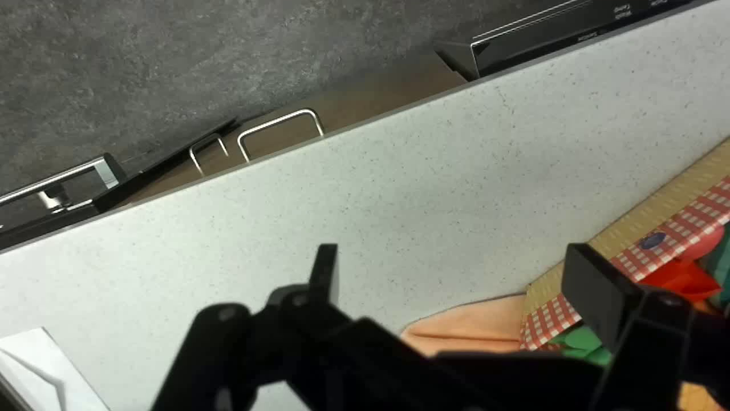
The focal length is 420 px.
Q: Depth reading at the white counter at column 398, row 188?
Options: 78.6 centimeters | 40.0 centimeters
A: 40.0 centimeters
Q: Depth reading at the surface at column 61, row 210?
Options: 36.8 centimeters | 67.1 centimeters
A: 67.1 centimeters
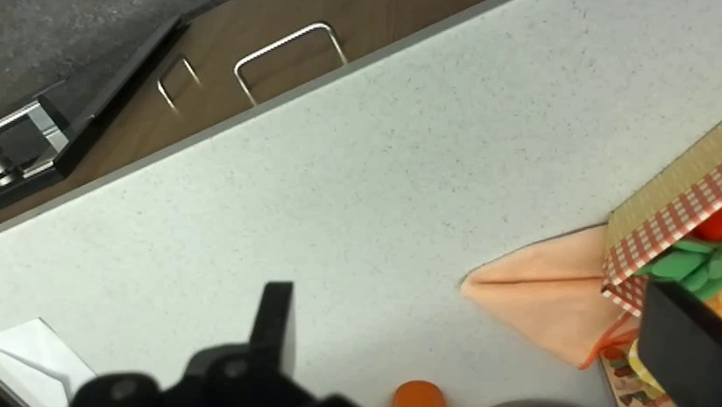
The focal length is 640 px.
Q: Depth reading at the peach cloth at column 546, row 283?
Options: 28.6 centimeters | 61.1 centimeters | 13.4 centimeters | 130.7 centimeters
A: 61.1 centimeters
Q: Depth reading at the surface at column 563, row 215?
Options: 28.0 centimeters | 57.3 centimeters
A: 57.3 centimeters
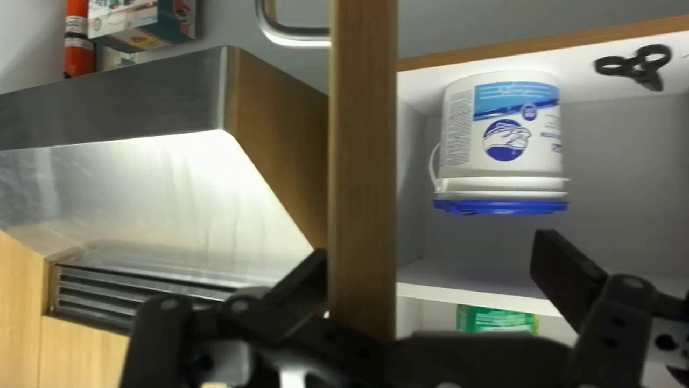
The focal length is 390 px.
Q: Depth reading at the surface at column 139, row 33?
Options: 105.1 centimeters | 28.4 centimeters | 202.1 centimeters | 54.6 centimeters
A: 105.1 centimeters
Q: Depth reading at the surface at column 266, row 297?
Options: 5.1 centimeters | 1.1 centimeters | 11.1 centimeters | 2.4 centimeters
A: 11.1 centimeters
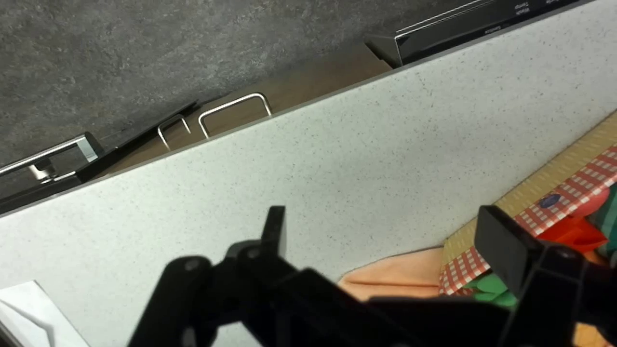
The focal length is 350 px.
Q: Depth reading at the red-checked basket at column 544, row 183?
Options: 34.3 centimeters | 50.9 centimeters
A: 34.3 centimeters
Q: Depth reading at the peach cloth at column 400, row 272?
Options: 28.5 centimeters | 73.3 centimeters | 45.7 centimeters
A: 45.7 centimeters
